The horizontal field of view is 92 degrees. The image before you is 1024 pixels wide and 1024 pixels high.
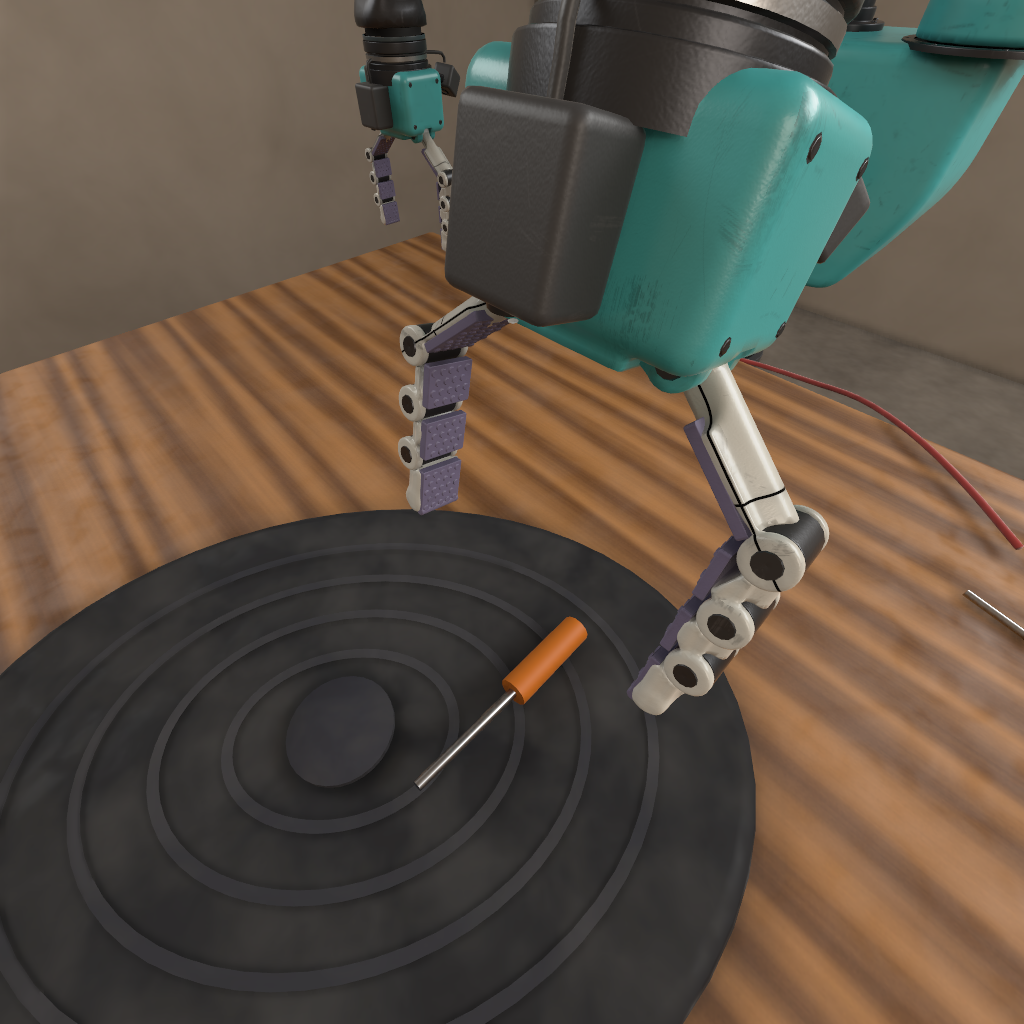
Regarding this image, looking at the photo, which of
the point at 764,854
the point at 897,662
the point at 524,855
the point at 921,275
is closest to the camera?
the point at 524,855

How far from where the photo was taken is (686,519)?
0.42 m

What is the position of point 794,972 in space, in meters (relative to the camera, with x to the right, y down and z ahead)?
(0.136, 0.221, 0.234)

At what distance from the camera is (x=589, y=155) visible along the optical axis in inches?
3.23

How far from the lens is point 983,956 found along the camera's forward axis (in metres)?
0.24

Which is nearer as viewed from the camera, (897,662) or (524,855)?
(524,855)

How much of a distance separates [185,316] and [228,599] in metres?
0.53

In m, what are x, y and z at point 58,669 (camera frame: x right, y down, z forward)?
(-0.287, 0.100, 0.309)

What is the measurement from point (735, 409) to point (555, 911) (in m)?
0.24

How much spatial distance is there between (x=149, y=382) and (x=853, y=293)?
2467 mm

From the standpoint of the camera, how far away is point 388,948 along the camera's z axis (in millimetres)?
221

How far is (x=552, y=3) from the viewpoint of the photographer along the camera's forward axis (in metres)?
0.09

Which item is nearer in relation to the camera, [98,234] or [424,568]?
[424,568]

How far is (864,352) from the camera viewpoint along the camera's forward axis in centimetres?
194.8

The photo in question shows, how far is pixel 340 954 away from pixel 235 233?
7.997ft

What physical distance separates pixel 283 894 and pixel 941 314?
8.414 feet

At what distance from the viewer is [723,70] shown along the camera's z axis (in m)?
0.08

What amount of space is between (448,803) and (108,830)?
17.5 cm

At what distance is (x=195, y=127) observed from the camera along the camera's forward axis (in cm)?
172.2

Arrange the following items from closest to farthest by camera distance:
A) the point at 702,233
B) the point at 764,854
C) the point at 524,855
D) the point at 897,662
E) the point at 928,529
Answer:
the point at 702,233
the point at 524,855
the point at 764,854
the point at 897,662
the point at 928,529

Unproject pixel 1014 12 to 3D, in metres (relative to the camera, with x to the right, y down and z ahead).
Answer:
(0.456, -0.453, 0.442)

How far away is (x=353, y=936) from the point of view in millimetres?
224

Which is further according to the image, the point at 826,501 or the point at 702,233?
the point at 826,501
